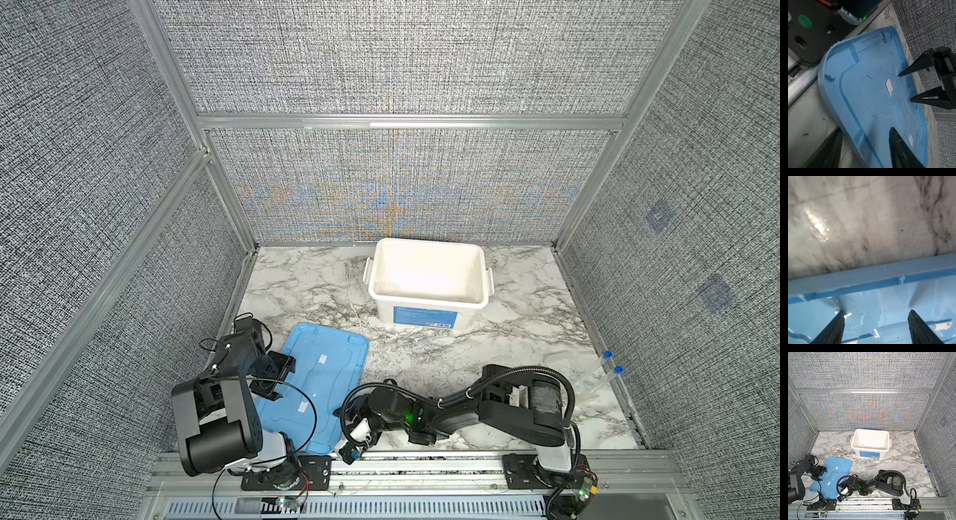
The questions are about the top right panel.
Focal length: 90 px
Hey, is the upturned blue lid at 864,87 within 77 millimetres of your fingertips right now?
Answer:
yes
